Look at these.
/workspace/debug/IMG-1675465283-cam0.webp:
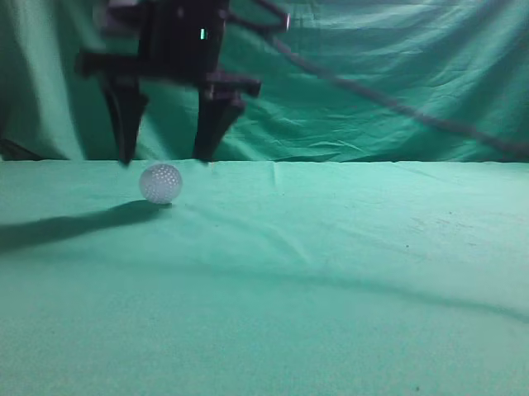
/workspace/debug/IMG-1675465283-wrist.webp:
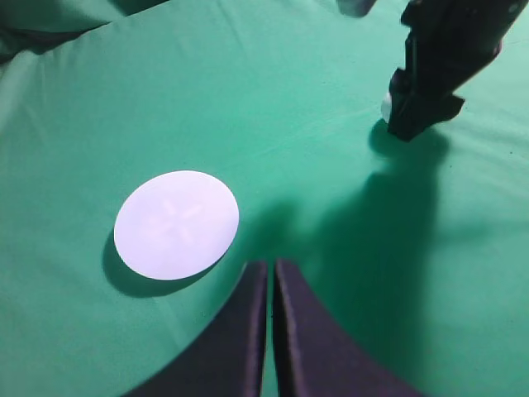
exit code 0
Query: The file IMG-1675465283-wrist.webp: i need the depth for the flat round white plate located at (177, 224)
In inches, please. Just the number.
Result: 15.1
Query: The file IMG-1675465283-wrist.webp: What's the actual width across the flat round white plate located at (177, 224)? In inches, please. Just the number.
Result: 4.6
